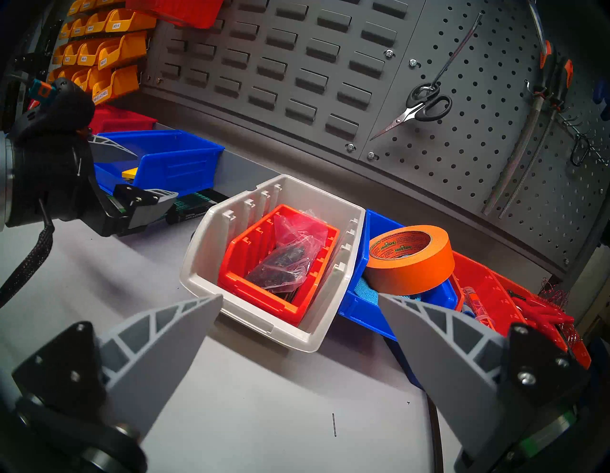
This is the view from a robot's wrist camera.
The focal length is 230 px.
Depth order question: does the beige tool box at (205, 263) come after the surface at (504, 267) going away from the camera? True or false?
=> false
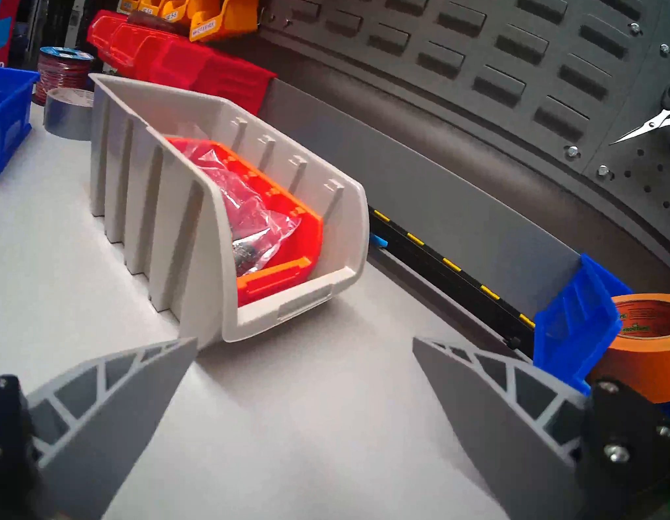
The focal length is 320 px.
Depth order question: does the surface at (417, 461) come after the surface at (84, 173) going away from the camera? True or false?
=> false
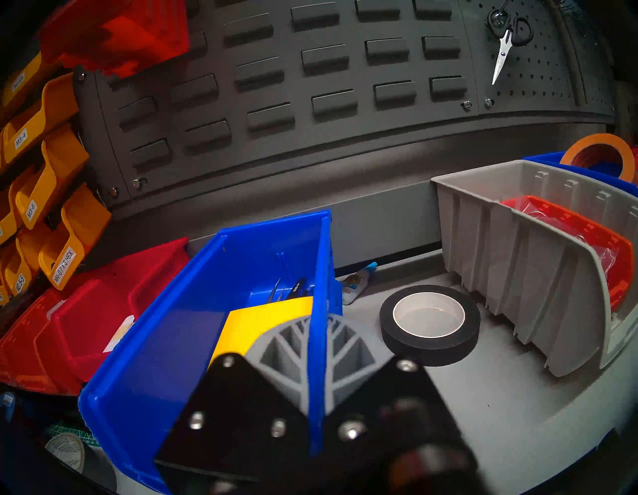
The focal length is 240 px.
Depth order question: does the blue bin at (193, 331) come after the surface at (256, 183) going away from the camera? True or false?
=> false
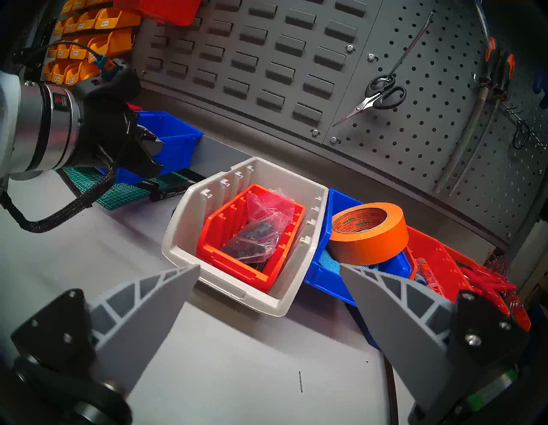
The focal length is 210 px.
Depth order question: does the orange-red bin at (252, 234) come after the orange tape roll at (367, 231) going away from the camera? True or false?
=> true
